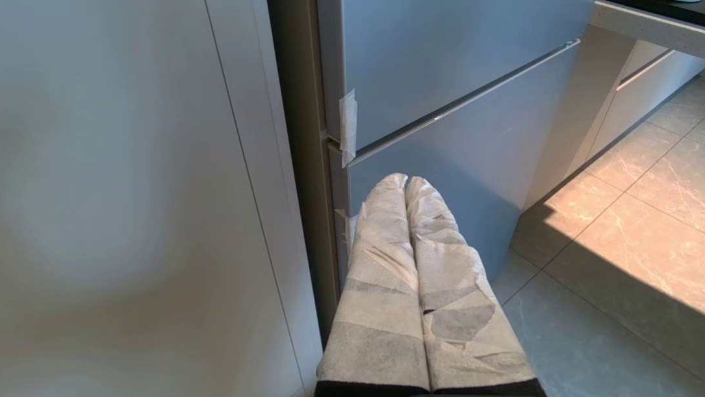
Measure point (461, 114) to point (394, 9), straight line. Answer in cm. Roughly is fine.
Just about 26 centimetres.
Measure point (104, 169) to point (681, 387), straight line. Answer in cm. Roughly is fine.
Just about 148 centimetres.
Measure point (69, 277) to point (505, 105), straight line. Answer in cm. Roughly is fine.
Just about 73 centimetres.
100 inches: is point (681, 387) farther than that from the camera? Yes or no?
No
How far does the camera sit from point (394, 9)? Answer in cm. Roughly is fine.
That's 49 centimetres.
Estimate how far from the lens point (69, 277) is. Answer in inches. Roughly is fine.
The depth is 19 inches.
